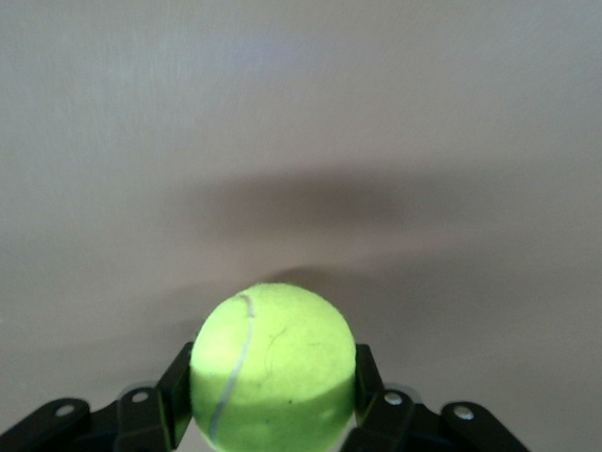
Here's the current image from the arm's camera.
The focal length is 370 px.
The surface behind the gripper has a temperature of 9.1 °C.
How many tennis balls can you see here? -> There is one tennis ball.
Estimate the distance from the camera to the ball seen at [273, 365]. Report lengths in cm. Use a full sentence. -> In camera coordinates, the ball seen at [273, 365] has a depth of 11.9 cm.
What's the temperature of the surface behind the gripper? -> The surface behind the gripper is at 9.1 °C.
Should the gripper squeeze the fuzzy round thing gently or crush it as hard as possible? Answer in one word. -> Gently
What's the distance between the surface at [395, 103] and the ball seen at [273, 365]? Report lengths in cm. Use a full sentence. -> Going straight from the surface at [395, 103] to the ball seen at [273, 365] covers 12.0 cm.
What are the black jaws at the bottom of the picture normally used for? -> Gripping and holding objects
